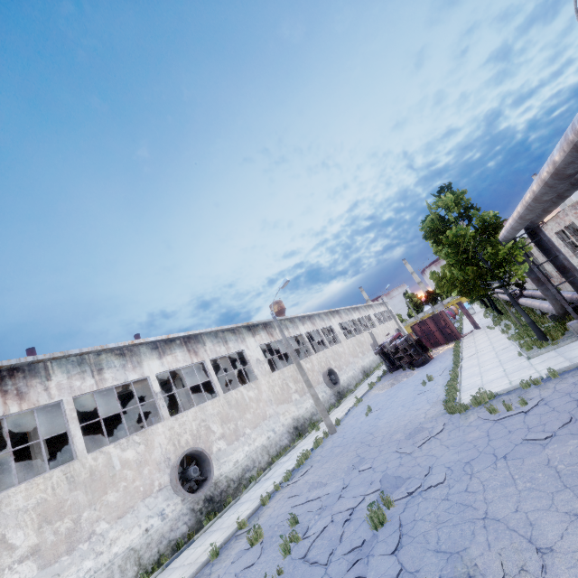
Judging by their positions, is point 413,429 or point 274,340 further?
point 274,340

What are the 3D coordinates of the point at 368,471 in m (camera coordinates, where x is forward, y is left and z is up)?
(10.38, -2.84, -6.57)

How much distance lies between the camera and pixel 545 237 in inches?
504

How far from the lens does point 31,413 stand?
45.8ft

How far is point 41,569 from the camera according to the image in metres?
9.79

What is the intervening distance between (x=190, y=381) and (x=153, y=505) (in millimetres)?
23996

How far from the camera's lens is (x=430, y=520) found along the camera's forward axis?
6352 mm

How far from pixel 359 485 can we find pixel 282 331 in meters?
11.7

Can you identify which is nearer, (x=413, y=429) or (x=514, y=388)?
(x=514, y=388)

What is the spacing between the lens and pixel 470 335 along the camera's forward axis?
87.6 feet

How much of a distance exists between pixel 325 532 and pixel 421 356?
65.6 ft

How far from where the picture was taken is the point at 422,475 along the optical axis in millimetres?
8234

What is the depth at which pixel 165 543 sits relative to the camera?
12648mm

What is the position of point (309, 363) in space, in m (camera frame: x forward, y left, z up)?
(29.27, -2.06, -7.55)

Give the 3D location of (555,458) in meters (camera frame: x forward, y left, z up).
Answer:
(6.16, -5.69, -3.61)

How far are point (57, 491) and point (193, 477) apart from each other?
561cm

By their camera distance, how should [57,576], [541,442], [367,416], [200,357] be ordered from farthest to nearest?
[200,357]
[367,416]
[57,576]
[541,442]

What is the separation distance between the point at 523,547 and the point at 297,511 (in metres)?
7.59

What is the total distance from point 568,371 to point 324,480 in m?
9.58

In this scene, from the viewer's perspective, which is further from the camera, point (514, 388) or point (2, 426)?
point (2, 426)

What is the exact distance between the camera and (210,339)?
21234mm

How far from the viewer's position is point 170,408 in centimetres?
3525

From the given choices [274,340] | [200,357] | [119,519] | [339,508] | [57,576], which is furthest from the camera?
[274,340]
